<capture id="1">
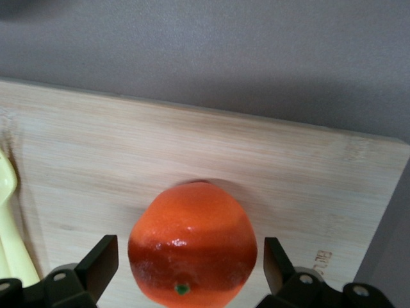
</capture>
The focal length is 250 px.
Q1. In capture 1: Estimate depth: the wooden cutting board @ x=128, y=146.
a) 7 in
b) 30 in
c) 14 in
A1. a

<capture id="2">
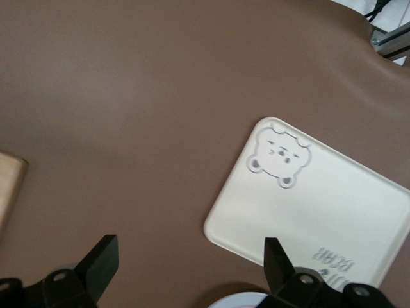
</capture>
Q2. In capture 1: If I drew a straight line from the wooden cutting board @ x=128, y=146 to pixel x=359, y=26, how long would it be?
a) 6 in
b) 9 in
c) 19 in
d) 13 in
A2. a

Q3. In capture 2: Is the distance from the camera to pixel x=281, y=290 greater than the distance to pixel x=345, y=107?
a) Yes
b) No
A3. b

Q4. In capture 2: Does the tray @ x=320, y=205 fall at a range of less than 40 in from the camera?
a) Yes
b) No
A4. a

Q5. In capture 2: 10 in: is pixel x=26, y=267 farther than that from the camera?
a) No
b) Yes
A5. b

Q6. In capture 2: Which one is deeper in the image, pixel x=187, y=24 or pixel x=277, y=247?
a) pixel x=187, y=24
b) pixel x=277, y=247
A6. a

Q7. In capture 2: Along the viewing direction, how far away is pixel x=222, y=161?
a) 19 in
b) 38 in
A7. a

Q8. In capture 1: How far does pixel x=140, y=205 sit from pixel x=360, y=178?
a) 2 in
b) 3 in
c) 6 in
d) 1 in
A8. c

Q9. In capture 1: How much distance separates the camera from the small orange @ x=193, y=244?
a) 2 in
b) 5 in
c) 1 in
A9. b

